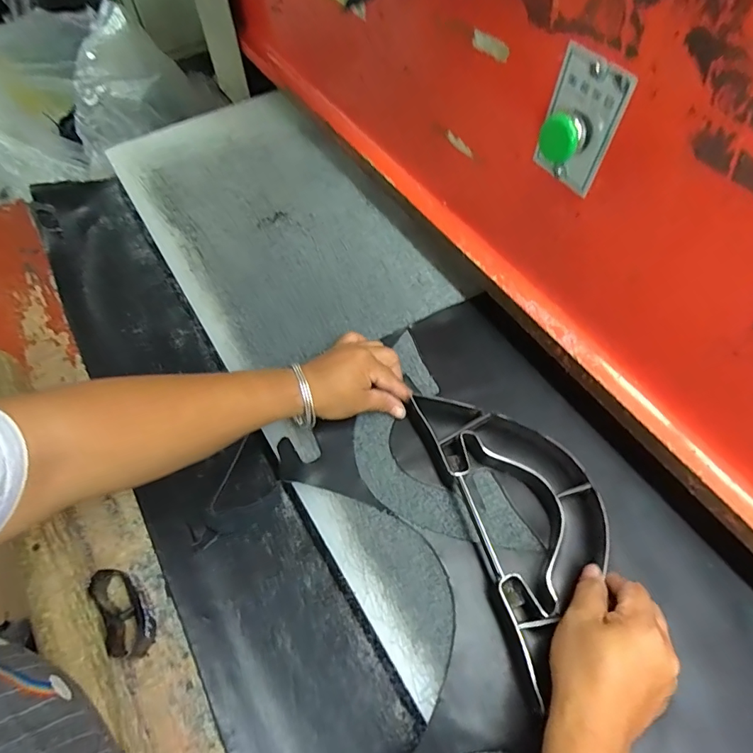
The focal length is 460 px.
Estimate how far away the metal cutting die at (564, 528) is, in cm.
42.5
